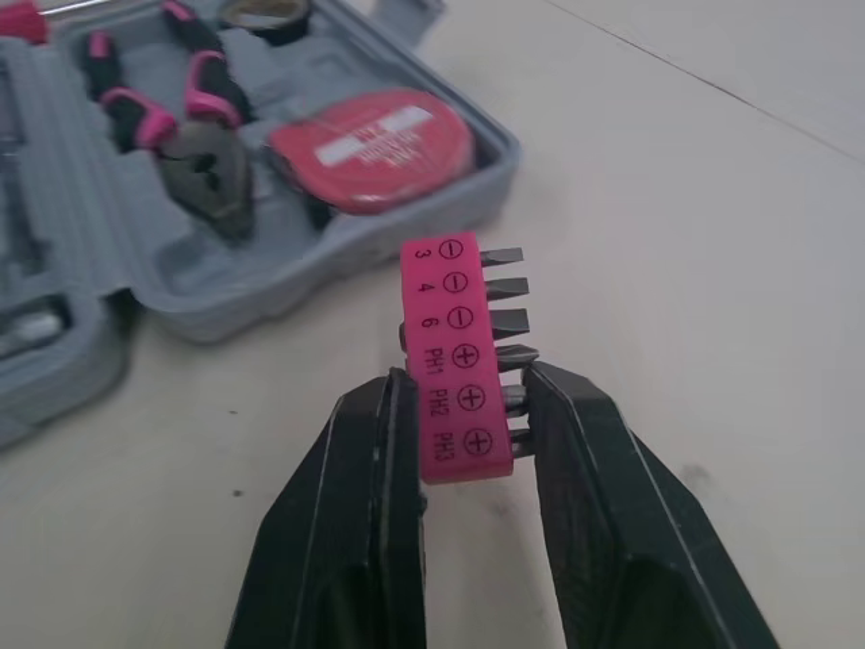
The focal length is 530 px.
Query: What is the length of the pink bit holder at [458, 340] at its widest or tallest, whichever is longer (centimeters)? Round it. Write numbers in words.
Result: five centimetres
